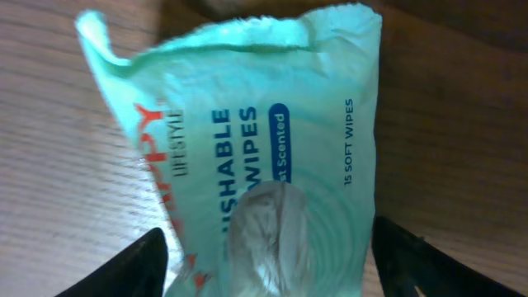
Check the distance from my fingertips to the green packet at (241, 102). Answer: Looks like 5.5 cm.
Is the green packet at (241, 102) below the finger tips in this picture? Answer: No.
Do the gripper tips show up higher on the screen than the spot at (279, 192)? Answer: No.
